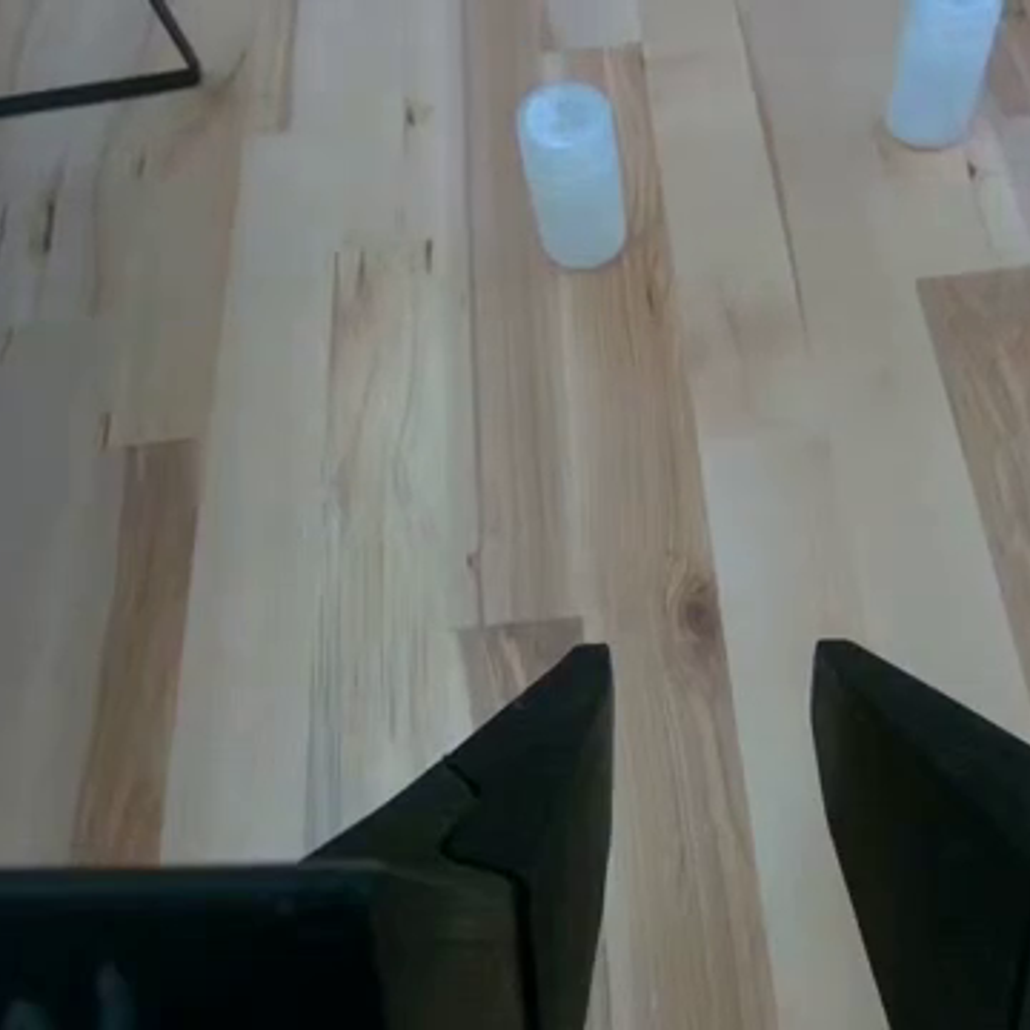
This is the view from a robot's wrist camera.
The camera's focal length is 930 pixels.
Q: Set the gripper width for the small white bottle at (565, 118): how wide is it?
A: 0.031 m, roughly.
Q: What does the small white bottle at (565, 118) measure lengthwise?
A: 0.064 m, roughly.
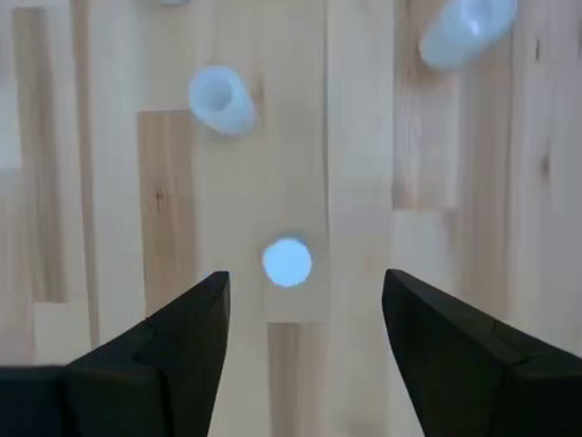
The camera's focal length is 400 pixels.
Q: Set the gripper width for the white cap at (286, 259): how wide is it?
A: 0.027 m, roughly.
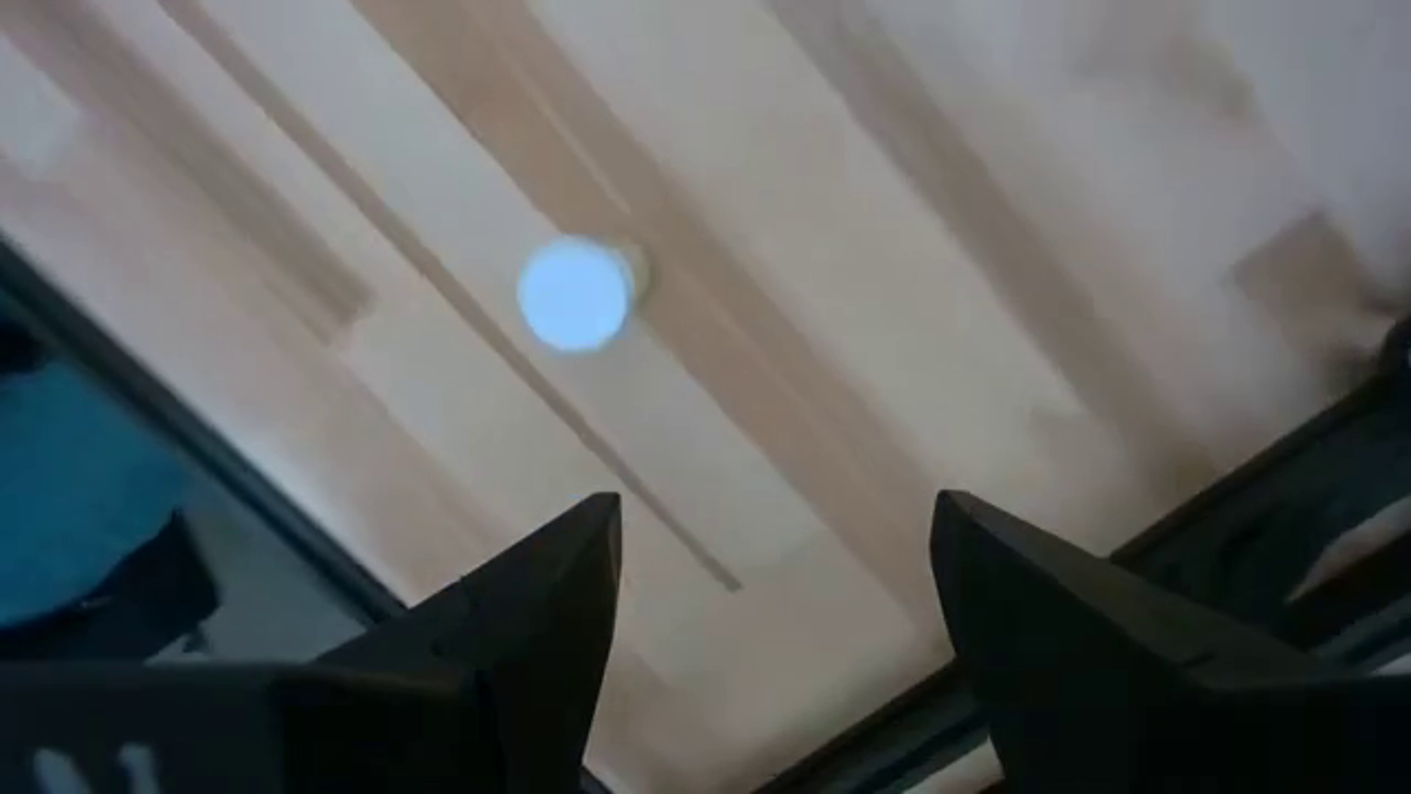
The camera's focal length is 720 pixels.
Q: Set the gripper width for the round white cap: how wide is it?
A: 0.029 m, roughly.
